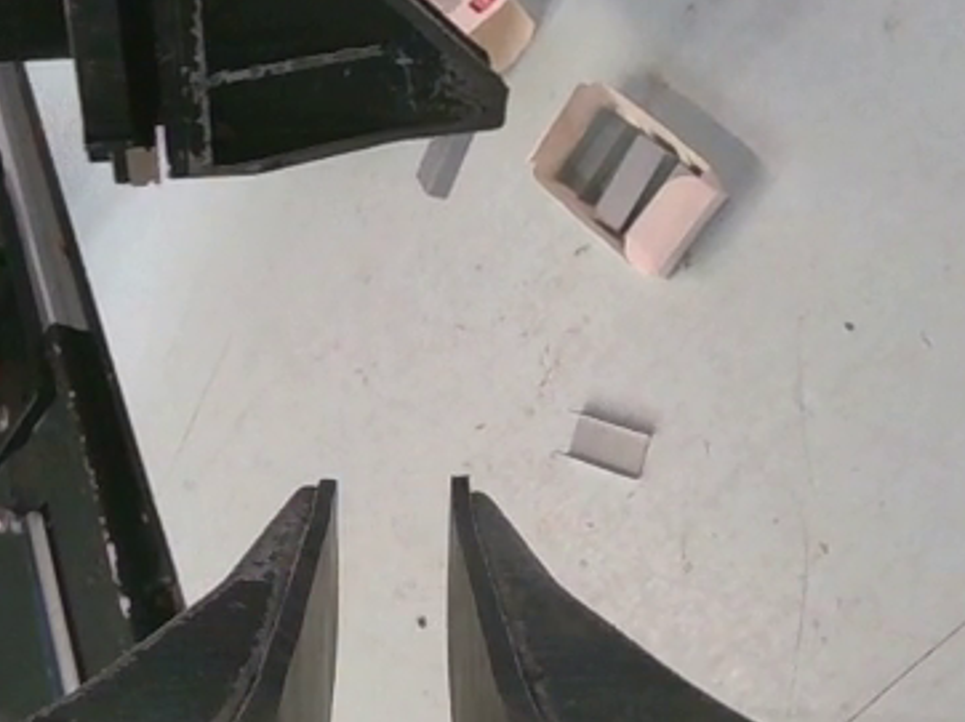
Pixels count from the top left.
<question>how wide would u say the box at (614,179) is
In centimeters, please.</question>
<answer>3.5 cm</answer>
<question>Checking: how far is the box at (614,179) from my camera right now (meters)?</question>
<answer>0.332 m</answer>
